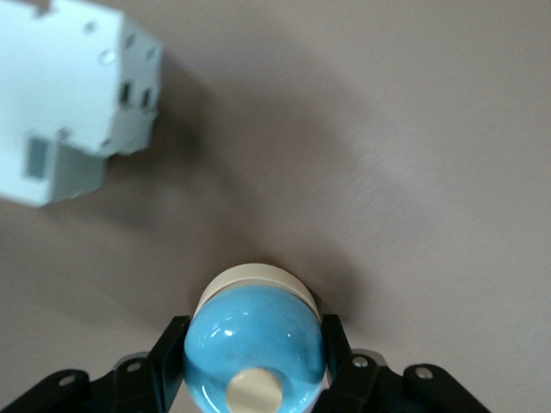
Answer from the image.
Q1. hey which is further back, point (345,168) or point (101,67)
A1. Point (345,168).

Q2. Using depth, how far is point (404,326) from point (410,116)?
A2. ~9.6 centimetres.

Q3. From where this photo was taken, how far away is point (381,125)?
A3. ~13.7 centimetres.

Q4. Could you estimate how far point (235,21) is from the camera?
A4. ~12.9 centimetres.

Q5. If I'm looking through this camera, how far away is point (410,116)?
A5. ~13.6 centimetres.

